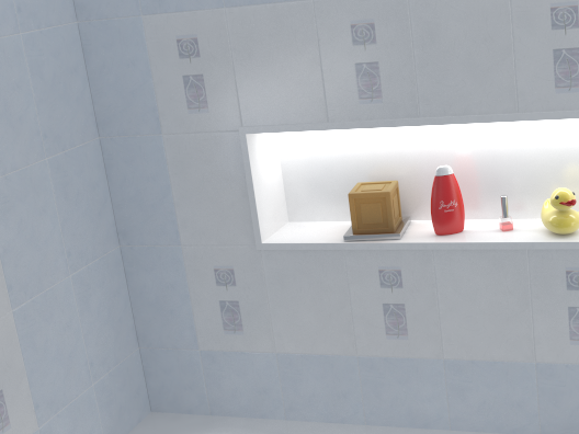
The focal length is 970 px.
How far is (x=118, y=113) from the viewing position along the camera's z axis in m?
2.82

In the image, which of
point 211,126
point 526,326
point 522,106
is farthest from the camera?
point 211,126

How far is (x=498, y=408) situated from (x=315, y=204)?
0.79 m

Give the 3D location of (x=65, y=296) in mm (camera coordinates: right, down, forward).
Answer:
(-612, 218, 2717)

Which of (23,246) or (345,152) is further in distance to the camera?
(345,152)

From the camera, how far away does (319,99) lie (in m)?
2.57

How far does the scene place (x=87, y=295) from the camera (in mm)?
2807

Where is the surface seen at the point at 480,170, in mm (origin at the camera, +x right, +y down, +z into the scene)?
(528, -129, 2654)

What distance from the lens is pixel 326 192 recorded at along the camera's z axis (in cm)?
286

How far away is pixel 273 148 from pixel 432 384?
815 millimetres

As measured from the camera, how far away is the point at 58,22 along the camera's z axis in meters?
2.70

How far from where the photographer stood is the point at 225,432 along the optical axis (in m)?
2.92

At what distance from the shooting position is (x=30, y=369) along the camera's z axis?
2.58m

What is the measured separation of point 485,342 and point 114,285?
1.11m

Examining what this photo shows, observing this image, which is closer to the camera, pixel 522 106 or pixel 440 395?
pixel 522 106

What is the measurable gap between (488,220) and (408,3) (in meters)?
0.66

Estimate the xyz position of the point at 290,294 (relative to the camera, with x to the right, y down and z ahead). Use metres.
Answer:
(0.00, 0.22, 2.78)

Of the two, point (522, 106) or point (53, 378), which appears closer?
point (522, 106)

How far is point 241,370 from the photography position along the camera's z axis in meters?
2.93

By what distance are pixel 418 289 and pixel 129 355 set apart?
943mm

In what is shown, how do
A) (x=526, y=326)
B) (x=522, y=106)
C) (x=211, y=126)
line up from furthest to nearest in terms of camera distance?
(x=211, y=126) → (x=526, y=326) → (x=522, y=106)

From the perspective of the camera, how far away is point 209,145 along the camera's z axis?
274 centimetres

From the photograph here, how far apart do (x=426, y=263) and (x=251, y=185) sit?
0.53 m
